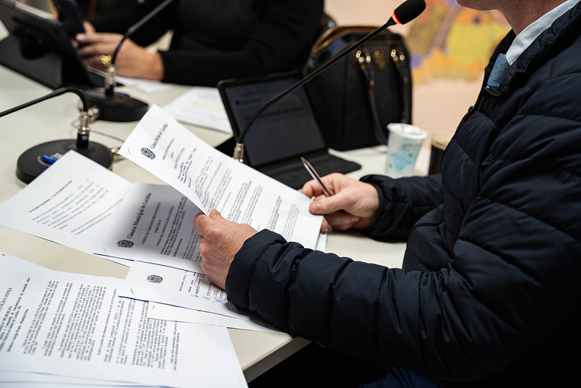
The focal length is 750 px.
[INFO] camera-to-printed document at [219, 180] distance (cm): 94.5
[INFO] the white paper cup depth value (cm): 118.3
[INFO] viewer distance to point [176, 322] (cm): 80.8
[INFO] depth reading for point [122, 196] (cm): 97.6
[INFO] point [358, 116] camera distance (cm): 127.0
[INFO] point [291, 220] depth from viewpoint (cm): 97.3
[INFO] the white paper cup at [403, 148] distance from the printed document at [219, 180] (cm): 36.1
